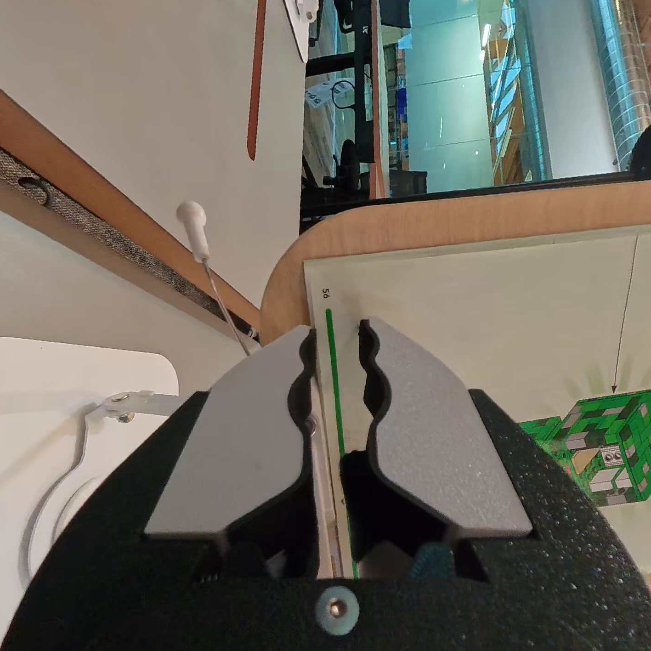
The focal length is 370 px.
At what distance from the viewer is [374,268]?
0.145m

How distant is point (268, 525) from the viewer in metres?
0.066

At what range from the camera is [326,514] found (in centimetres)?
15.5

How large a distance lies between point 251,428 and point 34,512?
20.1 centimetres

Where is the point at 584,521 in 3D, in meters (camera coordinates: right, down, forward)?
(0.045, 0.034, 0.060)

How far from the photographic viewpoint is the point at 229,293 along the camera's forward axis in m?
0.360

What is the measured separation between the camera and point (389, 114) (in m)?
4.724

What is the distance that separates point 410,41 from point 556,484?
20.103 ft

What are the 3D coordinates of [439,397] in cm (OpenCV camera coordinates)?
(2.9, 1.8, 9.0)

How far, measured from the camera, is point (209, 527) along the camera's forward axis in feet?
0.204

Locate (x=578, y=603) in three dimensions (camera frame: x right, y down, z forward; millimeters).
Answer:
(37, 41, 49)

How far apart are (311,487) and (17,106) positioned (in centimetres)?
20.3

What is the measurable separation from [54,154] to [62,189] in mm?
30

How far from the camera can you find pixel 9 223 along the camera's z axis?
21.1 centimetres

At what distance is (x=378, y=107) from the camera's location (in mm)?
2040

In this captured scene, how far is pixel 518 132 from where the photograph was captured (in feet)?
15.529

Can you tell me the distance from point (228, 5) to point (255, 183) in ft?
0.507
